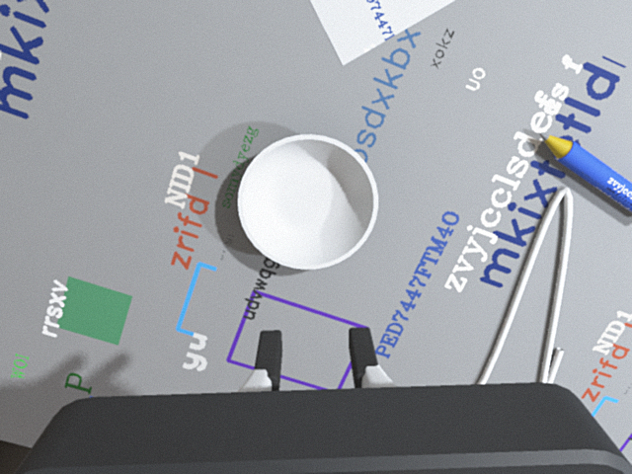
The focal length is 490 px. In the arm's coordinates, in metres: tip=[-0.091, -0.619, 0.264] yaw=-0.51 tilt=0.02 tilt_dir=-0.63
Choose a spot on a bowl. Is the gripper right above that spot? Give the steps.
Bowl: pixel (308, 201)
Where the gripper would land: (307, 199)
Error right in the picture: about 0.001 m
Error up in the picture: about -0.002 m
Picture right, in the arm's axes = (cos(yaw), sin(yaw)) = (cos(-0.51), sin(-0.51)) = (0.873, -0.488)
Picture up, in the arm's axes = (-sin(yaw), cos(yaw)) = (0.488, 0.873)
Move = error right * picture right + error up * picture up = 0.001 * (0.873, -0.488) + (-0.002) * (0.488, 0.873) = (0.000, -0.002) m
New position = tip + move = (-0.091, -0.619) + (0.000, -0.002) = (-0.091, -0.621) m
Length of the move = sqrt(0.000^2 + (-0.002)^2) = 0.002 m
Lined up (within 0.02 m)? 0.002 < 0.02, so yes
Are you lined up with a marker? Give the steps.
Marker: pixel (591, 169)
Where the gripper would land: (307, 199)
Error right in the picture: about 0.199 m
Error up in the picture: about 0.020 m
Picture right, in the arm's axes = (cos(yaw), sin(yaw)) = (cos(-0.51), sin(-0.51)) = (0.873, -0.488)
Picture up, in the arm's axes = (-sin(yaw), cos(yaw)) = (0.488, 0.873)
Move = error right * picture right + error up * picture up = 0.199 * (0.873, -0.488) + 0.020 * (0.488, 0.873) = (0.183, -0.080) m
New position = tip + move = (-0.091, -0.619) + (0.183, -0.080) = (0.092, -0.699) m
Length of the move = sqrt(0.183^2 + (-0.080)^2) = 0.200 m
Lined up (within 0.02 m)? 0.200 >= 0.02, so no
